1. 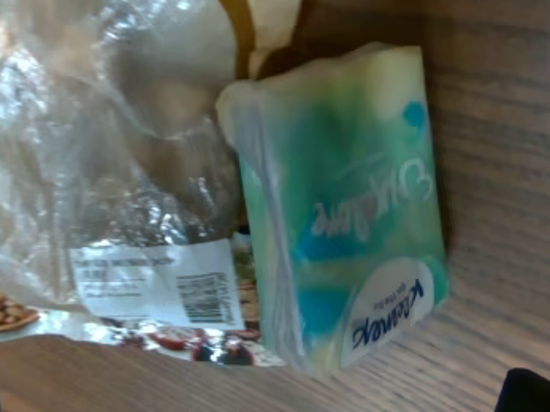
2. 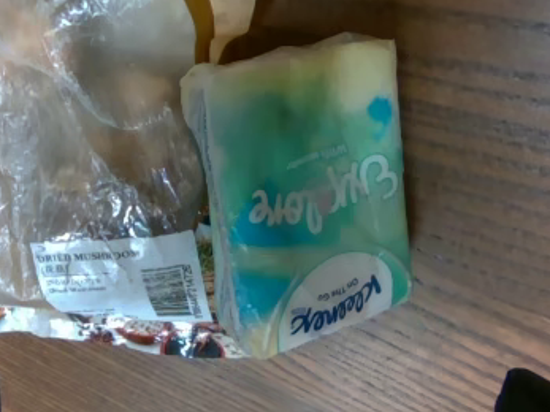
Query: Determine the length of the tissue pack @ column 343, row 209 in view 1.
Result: About 3.0 inches.
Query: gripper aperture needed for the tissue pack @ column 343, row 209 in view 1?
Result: About 2.0 inches.
